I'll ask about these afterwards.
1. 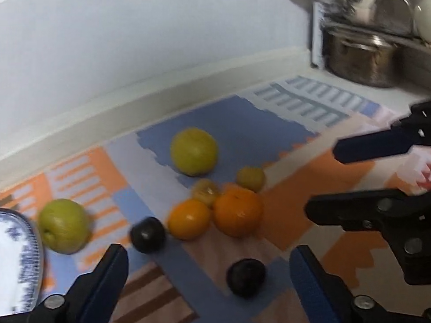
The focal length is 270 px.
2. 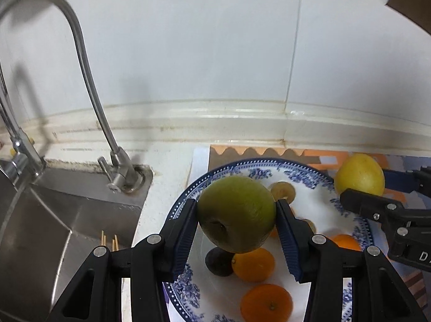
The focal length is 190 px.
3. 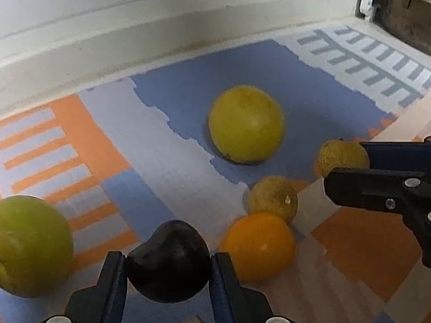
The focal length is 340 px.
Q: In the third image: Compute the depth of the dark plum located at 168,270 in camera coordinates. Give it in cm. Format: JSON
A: {"result_cm": 11.2}
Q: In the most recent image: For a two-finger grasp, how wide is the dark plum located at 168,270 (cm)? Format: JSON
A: {"result_cm": 2.9}
